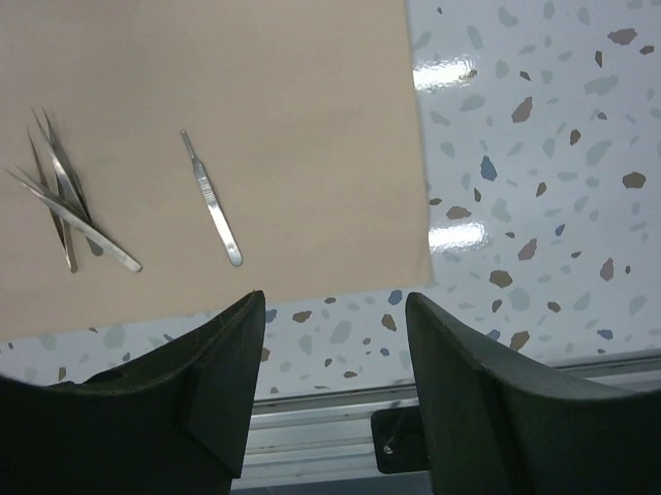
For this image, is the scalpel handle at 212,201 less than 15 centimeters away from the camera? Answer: No
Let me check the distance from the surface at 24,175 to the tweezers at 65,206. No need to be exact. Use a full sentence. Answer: Measured point to point, the surface at 24,175 and the tweezers at 65,206 are 5 centimeters apart.
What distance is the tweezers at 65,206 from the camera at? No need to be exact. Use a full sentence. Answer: In camera coordinates, the tweezers at 65,206 has a depth of 35 centimeters.
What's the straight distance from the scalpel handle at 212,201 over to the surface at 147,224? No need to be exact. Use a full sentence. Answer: The estimated distance from the surface at 147,224 to the scalpel handle at 212,201 is 7 centimeters.
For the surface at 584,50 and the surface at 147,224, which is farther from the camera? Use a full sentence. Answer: Comparing the surface at 584,50 with the surface at 147,224, the object at greater depth is the surface at 147,224.
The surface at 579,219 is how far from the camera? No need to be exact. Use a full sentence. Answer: From the lens, the surface at 579,219 is about 35 centimeters away.
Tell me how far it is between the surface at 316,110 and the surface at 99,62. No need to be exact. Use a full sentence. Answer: A string stretched from the surface at 316,110 to the surface at 99,62 would measure 18 centimeters.
